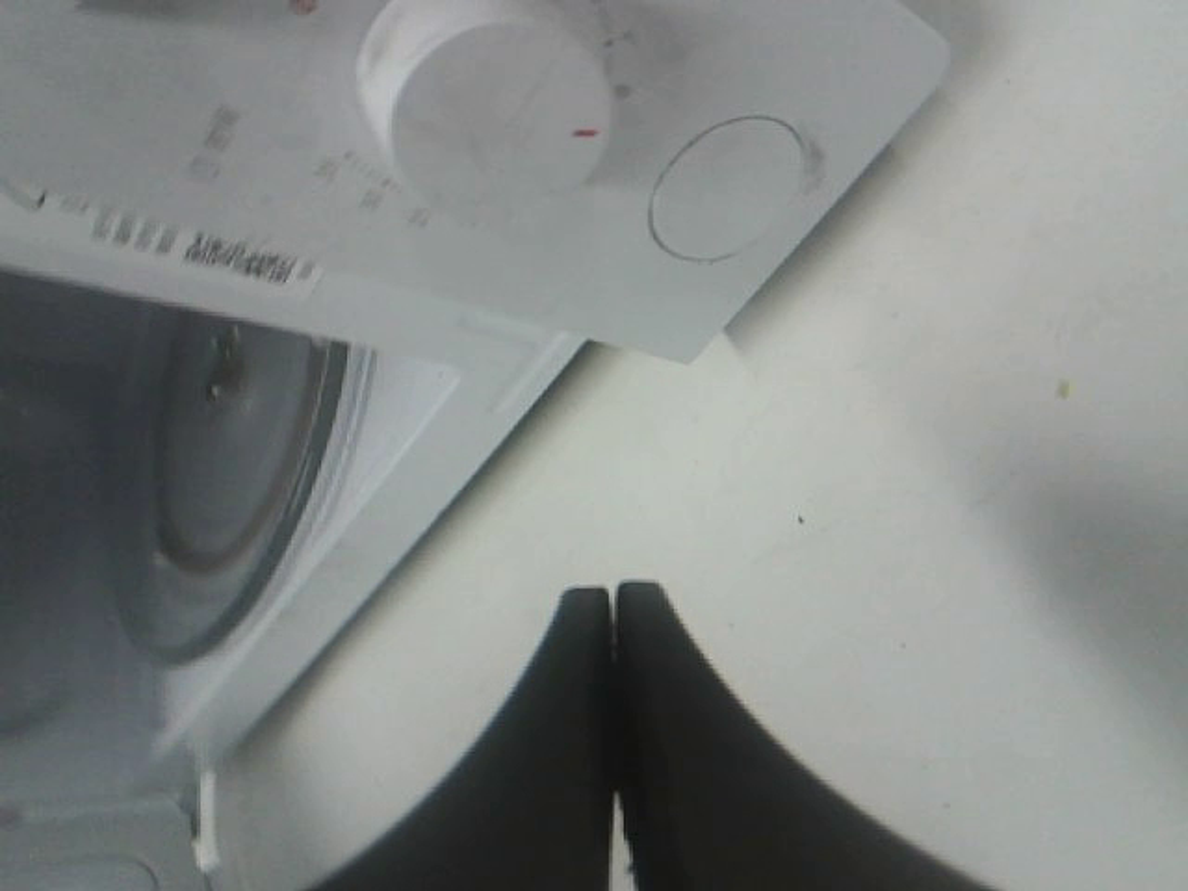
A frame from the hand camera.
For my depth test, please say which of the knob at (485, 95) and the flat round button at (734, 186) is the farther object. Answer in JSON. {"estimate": "flat round button"}
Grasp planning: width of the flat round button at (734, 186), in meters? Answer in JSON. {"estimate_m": 0.034}
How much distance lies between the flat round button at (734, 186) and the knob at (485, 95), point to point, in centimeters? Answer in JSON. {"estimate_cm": 6.7}
